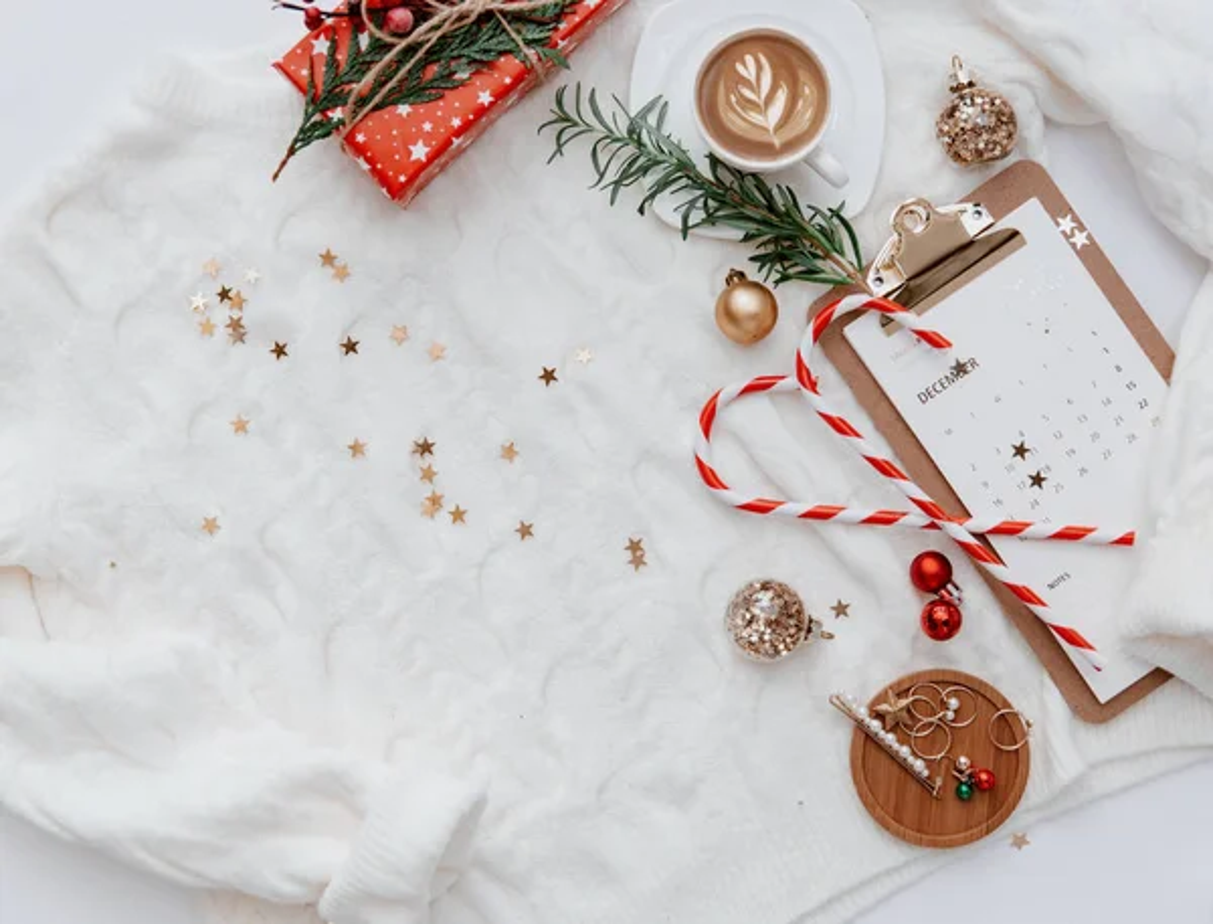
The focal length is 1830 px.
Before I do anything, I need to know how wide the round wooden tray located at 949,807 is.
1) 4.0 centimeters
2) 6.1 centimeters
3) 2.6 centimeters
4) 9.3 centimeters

4) 9.3 centimeters

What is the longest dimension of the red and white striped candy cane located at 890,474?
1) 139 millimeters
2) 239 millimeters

2) 239 millimeters

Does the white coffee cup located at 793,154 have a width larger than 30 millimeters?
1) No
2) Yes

2) Yes

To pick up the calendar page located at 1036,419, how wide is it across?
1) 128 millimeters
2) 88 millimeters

1) 128 millimeters

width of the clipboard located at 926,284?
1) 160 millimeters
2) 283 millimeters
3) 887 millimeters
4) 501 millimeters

1) 160 millimeters

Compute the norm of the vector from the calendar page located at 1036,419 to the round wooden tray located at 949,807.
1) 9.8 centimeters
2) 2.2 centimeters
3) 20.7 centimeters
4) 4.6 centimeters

3) 20.7 centimeters

